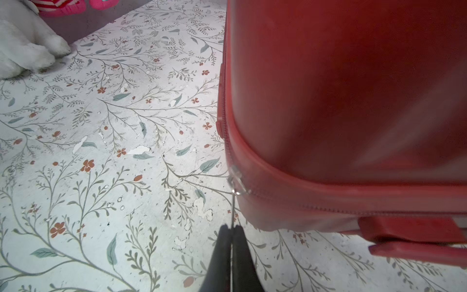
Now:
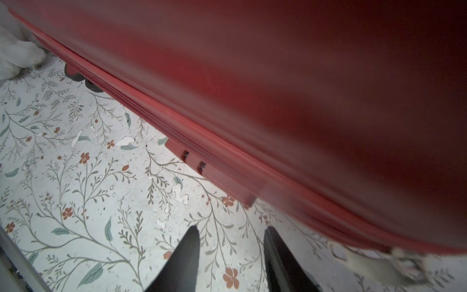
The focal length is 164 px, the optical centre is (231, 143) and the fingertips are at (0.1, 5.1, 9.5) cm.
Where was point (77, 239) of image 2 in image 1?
[68, 263]
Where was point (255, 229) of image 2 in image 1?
[290, 249]
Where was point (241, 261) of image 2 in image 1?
[278, 287]
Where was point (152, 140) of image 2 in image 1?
[170, 150]
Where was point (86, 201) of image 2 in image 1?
[85, 215]
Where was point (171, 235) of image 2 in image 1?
[192, 257]
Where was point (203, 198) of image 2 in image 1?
[229, 213]
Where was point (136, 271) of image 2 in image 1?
out of view
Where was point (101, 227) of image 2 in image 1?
[102, 247]
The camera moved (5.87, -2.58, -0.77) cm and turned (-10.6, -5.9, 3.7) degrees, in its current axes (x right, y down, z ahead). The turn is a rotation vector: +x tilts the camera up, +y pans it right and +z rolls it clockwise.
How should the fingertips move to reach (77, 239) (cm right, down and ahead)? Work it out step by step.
In image 1: (68, 263)
Lens distortion: small
With the camera's turn undone = (68, 263) rotated by (10.6, 5.9, -3.7) degrees = (118, 222)
Shift in x = 118 − 77 = 41 px
Pixels from centre = 118 − 231 = -113 px
Depth = (focal length × move right − pixels from centre × move ahead) / shift = (164 × 5.87 − (-113) × (-0.77)) / 41 = (962.68 − 87.01) / 41 = 875.67 / 41 = 21.4 cm
Right of the camera ≈ -20.2 cm
Down from the camera ≈ 11.8 cm
From the fingertips = (right, down, depth) − fingertips = (-20.2, 11.8, 21.4) − (0.1, 5.1, 9.5) = (-20.3, 6.7, 11.9) cm
Would closing now pinch that exact spot? no
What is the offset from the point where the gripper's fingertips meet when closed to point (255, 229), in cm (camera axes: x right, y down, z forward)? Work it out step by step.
In image 1: (290, 249)
Lens distortion: small
With the camera's turn undone = (290, 249) rotated by (10.6, 5.9, -3.7) degrees = (309, 209)
Shift in x = 309 − 255 = 54 px
Pixels from centre = 309 − 231 = 78 px
Depth = (focal length × move right − pixels from centre × move ahead) / shift = (164 × 5.87 − 78 × (-0.77)) / 54 = (962.68 − (-60.06)) / 54 = 1022.74 / 54 = 18.9 cm
Right of the camera ≈ 2.8 cm
Down from the camera ≈ 9.3 cm
From the fingertips = (right, down, depth) − fingertips = (2.8, 9.3, 18.9) − (0.1, 5.1, 9.5) = (2.7, 4.2, 9.4) cm
Would closing now pinch that exact spot? no
